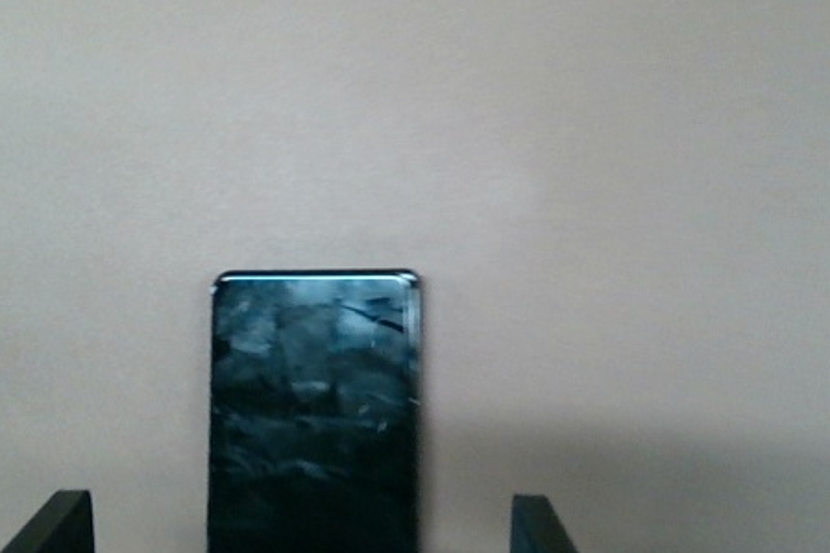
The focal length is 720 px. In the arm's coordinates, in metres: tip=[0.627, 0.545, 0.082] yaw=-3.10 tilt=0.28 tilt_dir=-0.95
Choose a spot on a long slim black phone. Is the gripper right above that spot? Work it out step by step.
Long slim black phone: pixel (313, 474)
Going straight down, the gripper lands at: (355, 460)
Gap right in the picture ≈ -0.013 m
Gap up in the picture ≈ -0.004 m
Picture right, in the arm's axes = (cos(yaw), sin(yaw)) = (cos(-3.10), sin(-3.10)) = (-0.999, -0.042)
Picture up, in the arm's axes = (-sin(yaw), cos(yaw)) = (0.042, -0.999)
Move = gap right × picture right + gap up × picture up = -0.013 × (-0.999, -0.042) + (-0.004) × (0.042, -0.999) = (0.013, 0.005) m
Target = tip + move = (0.627, 0.545) + (0.013, 0.005) = (0.640, 0.550) m
Length of the move = √(0.013² + 0.005²) = 0.014 m
Lined up (within 0.02 m)? 0.014 < 0.02, so yes
